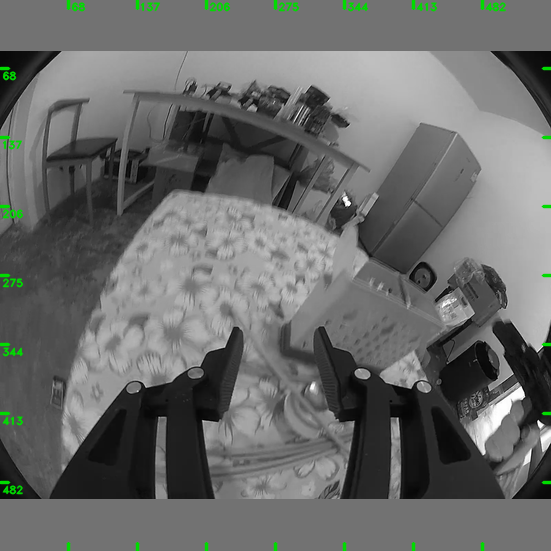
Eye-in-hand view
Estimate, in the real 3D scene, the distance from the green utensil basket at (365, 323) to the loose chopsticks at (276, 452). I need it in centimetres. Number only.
16.3
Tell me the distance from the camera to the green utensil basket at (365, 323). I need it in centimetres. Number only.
20.9
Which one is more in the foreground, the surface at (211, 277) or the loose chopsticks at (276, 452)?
loose chopsticks at (276, 452)
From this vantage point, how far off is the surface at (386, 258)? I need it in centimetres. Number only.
192.3
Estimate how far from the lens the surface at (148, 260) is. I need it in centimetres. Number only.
25.6
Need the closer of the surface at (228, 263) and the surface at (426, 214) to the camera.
surface at (228, 263)
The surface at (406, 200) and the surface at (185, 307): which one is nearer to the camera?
surface at (185, 307)
